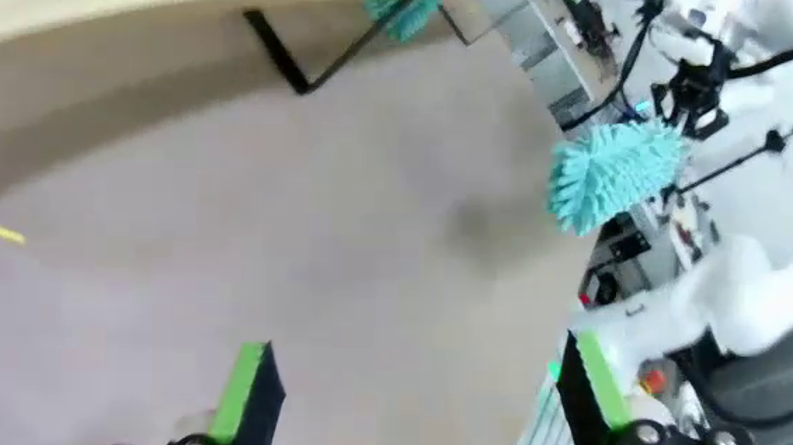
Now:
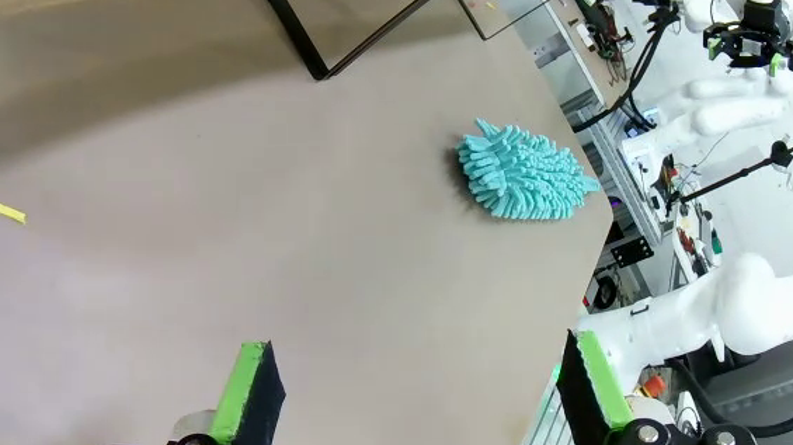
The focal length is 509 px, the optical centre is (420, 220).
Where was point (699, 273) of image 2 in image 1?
[697, 265]
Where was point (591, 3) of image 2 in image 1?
[578, 0]
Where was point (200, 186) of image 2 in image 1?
[189, 203]
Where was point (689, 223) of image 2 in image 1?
[686, 216]
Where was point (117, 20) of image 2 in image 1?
[103, 48]
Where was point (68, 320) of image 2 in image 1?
[68, 336]
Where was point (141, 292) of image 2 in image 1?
[136, 307]
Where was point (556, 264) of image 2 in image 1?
[546, 263]
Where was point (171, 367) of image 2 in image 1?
[168, 376]
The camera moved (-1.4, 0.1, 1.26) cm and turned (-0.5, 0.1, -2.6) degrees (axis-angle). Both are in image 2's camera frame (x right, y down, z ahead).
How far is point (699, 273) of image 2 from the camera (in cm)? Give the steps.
In image 1: (697, 265)
Lens distortion: too large to triangulate
Depth by eye ≈ 181.8 cm
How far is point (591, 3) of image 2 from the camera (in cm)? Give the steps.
In image 1: (578, 0)
Lens distortion: too large to triangulate
Depth by eye ≈ 204.5 cm
